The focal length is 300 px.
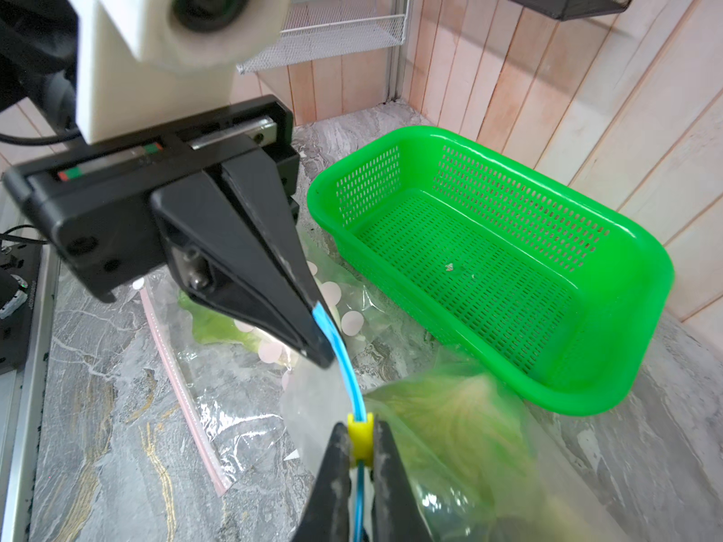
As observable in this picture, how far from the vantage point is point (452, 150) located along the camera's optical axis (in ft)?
1.53

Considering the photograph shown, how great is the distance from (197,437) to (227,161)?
0.30 meters

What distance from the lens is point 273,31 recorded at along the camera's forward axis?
0.242 feet

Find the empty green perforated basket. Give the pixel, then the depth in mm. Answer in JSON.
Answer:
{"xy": [604, 366], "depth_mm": 266}

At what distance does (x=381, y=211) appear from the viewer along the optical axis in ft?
1.65

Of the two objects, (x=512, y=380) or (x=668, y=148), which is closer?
(x=512, y=380)

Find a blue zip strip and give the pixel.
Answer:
(347, 370)

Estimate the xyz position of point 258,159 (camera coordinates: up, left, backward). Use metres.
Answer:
(0.040, 0.040, -0.118)

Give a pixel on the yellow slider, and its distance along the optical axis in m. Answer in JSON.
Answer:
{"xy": [361, 439], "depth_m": 0.091}

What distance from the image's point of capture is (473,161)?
45.1 cm

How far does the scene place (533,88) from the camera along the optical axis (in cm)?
49.1

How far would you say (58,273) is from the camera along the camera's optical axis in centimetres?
42.3

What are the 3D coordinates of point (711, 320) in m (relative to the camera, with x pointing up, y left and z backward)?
(-0.059, -0.450, -0.387)

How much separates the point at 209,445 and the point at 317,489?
0.973 feet

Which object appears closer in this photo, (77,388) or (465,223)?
(77,388)

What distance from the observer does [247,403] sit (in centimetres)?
32.9

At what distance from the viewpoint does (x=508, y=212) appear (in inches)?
17.57

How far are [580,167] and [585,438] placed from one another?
0.37 meters

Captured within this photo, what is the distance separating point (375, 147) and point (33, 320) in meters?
0.48
